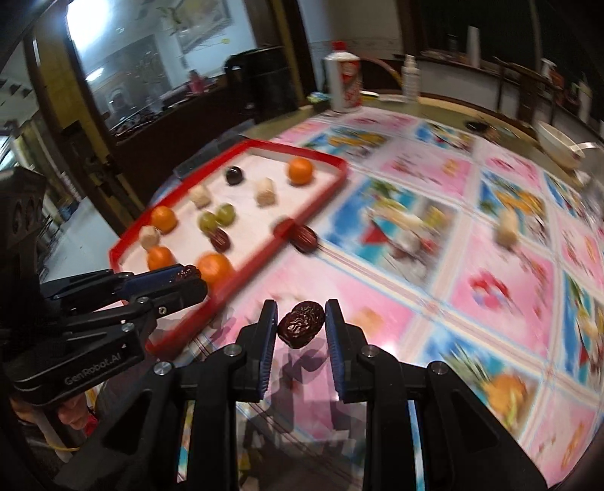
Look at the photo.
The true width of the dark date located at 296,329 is 2 centimetres.
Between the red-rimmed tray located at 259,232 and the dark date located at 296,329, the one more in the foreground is the dark date.
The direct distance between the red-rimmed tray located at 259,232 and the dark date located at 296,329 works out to 16 centimetres.
